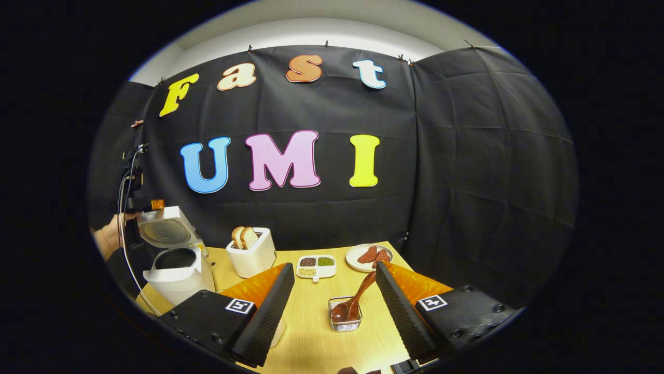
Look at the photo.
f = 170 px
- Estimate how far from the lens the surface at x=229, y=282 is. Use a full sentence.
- The camera is separated from the surface at x=229, y=282 by 18.0 in.
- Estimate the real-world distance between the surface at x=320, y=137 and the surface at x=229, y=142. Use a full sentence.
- The 3D distance between the surface at x=320, y=137 and the surface at x=229, y=142 comes to 18.7 in.
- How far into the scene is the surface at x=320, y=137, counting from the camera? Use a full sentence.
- The distance from the camera to the surface at x=320, y=137 is 30.3 in.
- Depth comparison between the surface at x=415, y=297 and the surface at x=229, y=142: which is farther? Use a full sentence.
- Of the surface at x=415, y=297 and the surface at x=229, y=142, the camera is farther from the surface at x=229, y=142.
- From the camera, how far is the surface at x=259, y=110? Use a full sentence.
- Measured from the camera, the surface at x=259, y=110 is 26.9 in away.
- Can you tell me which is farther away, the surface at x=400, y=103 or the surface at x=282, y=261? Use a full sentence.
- Out of the surface at x=400, y=103 and the surface at x=282, y=261, the one further from the camera is the surface at x=400, y=103.
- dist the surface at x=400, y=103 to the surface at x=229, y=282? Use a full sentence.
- distance from the surface at x=400, y=103 to the surface at x=229, y=282 is roughly 53.3 in
